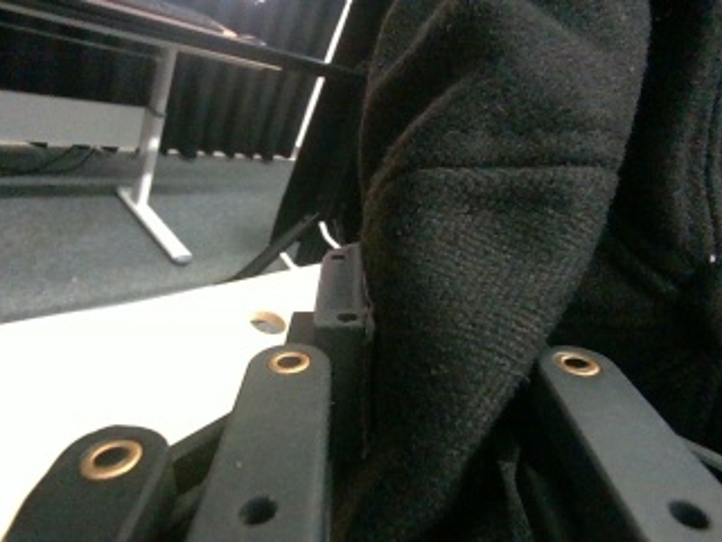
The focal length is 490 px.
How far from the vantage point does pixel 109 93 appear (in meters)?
1.831

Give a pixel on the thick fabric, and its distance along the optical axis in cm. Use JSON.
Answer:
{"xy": [513, 226], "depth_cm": 7.3}

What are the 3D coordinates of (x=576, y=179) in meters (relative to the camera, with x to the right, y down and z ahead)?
(0.032, -0.014, 0.072)

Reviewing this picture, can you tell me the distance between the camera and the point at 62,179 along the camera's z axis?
1789mm

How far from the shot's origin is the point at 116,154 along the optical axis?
210.8cm

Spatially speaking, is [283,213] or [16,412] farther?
[283,213]

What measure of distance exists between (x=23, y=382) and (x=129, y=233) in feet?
4.493

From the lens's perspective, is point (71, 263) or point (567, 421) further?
point (71, 263)

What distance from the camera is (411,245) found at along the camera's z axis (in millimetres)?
74

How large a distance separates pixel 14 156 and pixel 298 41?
1247 mm

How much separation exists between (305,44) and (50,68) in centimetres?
105.6

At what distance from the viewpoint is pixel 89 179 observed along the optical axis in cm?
185.9

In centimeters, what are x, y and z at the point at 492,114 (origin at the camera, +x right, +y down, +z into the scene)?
(2.0, -2.3, 7.3)

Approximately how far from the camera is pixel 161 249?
1.654 metres

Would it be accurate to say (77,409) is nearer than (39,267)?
Yes

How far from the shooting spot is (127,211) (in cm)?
178.0

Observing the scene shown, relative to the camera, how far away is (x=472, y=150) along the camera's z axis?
0.074 metres

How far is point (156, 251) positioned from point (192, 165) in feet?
2.645
